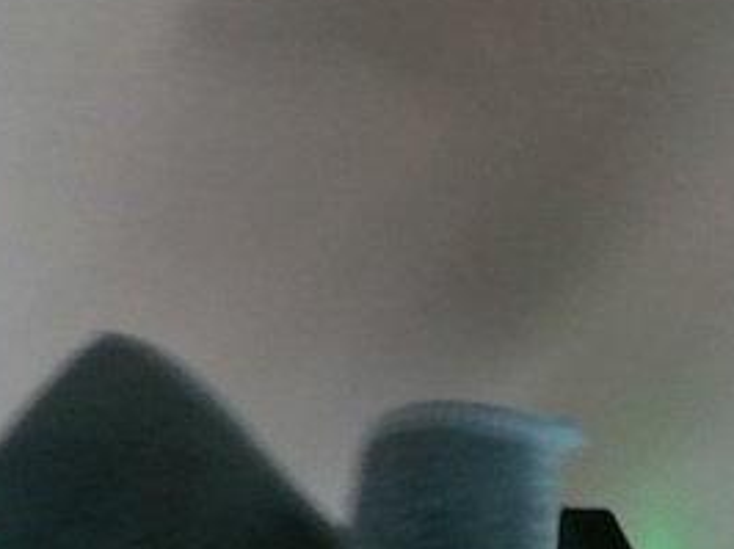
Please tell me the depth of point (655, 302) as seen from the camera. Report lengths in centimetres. 46.6
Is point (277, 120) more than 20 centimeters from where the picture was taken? yes
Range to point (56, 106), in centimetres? 37.3
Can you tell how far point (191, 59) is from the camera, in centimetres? 35.4
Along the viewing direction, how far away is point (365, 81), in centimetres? 36.2
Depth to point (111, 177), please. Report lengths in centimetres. 40.4
